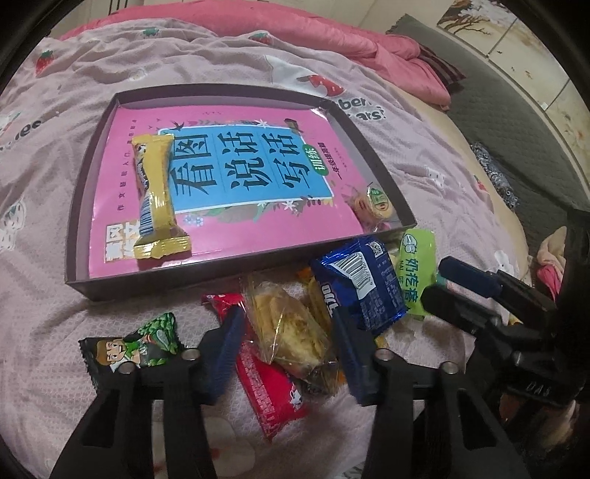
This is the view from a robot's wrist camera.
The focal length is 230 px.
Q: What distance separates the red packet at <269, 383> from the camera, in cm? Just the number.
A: 11.8
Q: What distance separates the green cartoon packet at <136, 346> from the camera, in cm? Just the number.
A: 10.1
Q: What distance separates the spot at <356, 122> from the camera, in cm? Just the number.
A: 31.8
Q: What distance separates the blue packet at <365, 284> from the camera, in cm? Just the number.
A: 13.8
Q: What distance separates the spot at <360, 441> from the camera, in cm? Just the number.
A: 13.6
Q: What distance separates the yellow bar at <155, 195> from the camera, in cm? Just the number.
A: 12.8
